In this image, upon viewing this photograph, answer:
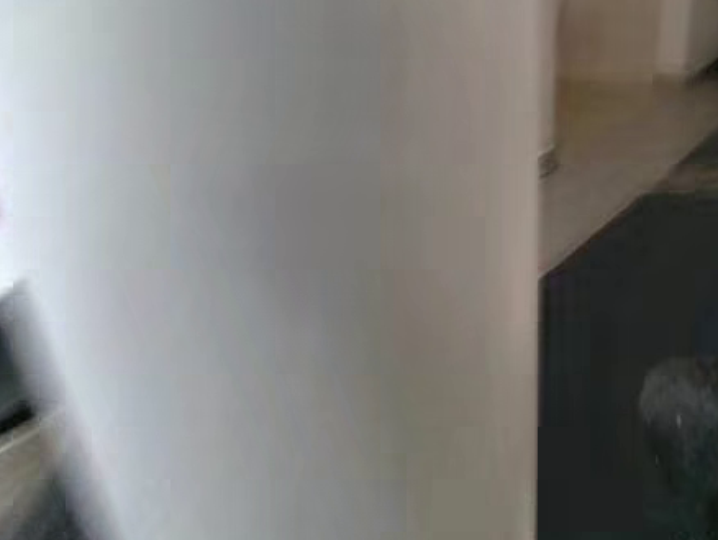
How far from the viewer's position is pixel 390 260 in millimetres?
55

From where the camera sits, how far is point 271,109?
4.9cm

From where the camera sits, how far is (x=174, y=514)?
64mm

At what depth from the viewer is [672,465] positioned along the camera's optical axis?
0.277 ft

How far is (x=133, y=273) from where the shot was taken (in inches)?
2.12

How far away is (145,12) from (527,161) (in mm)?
39

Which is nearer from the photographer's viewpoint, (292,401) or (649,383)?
(292,401)

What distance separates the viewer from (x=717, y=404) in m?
0.076

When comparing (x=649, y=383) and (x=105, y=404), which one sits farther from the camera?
(x=649, y=383)

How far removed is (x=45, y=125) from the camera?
4.8 cm

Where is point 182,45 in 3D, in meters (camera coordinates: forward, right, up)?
(0.047, -0.012, 0.016)

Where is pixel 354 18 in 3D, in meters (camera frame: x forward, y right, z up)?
(0.049, 0.000, 0.019)

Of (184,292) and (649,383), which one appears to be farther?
(649,383)

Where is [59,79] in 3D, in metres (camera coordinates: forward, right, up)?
(0.047, -0.021, 0.013)

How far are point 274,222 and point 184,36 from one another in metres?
0.015

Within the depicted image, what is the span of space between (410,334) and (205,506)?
0.025 metres

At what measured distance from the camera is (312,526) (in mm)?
65

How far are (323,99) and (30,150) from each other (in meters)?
0.022

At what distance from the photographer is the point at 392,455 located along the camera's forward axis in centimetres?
6.2
